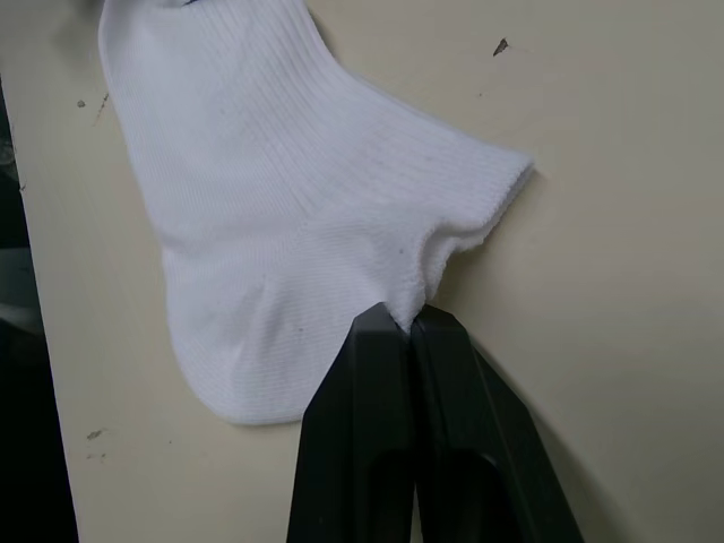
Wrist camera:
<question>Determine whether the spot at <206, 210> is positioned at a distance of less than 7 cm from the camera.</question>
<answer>No</answer>
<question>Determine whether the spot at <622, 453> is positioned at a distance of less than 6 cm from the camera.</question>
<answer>No</answer>
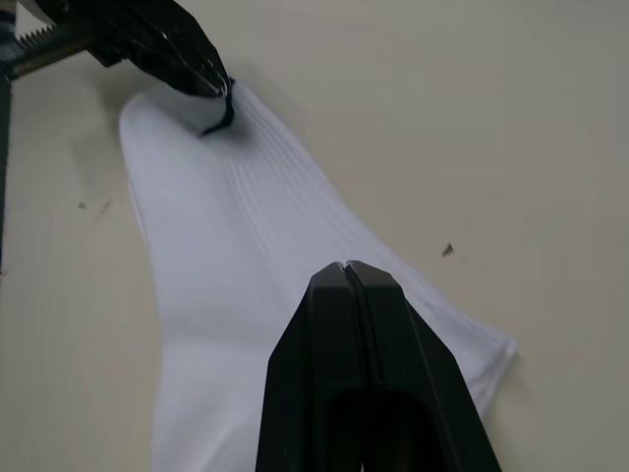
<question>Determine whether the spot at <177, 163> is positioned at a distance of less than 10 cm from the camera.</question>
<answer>No</answer>
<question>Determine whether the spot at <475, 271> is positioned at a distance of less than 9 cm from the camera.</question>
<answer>No</answer>
